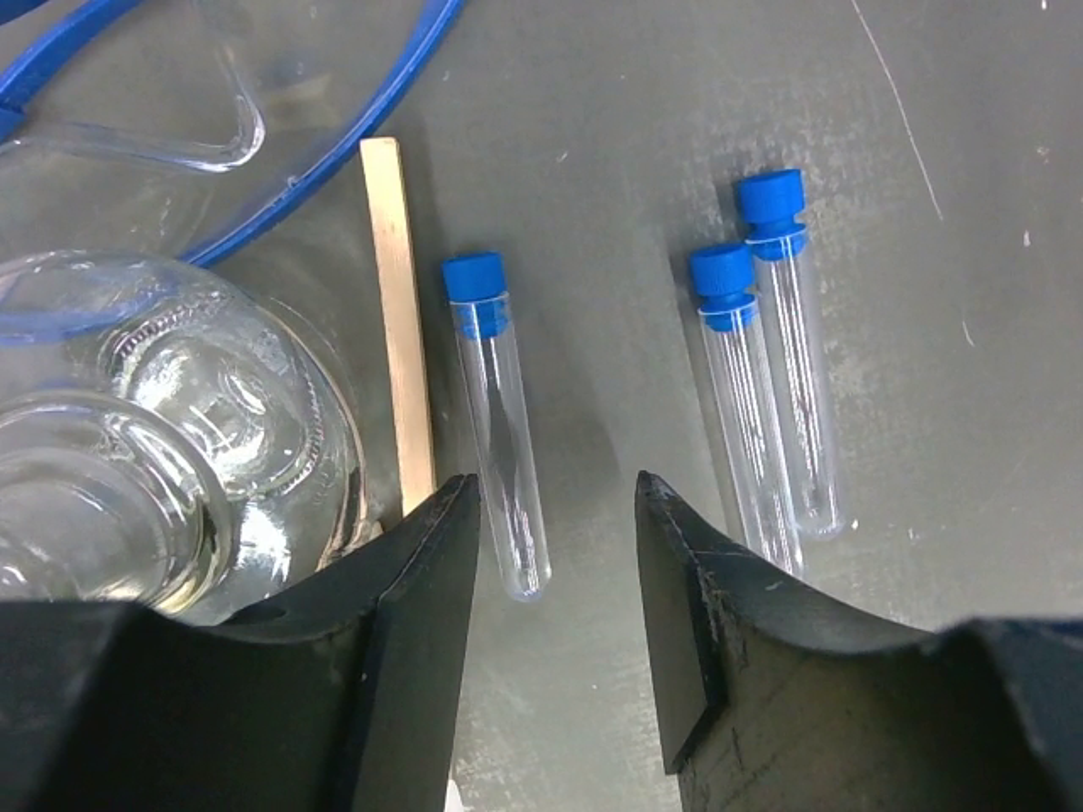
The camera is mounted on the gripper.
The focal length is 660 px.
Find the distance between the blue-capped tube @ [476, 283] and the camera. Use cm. 13.9 cm
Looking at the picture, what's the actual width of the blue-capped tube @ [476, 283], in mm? 12 mm
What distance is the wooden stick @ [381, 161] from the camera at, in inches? 5.0 in
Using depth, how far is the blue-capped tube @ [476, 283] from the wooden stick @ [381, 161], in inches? 1.2 in
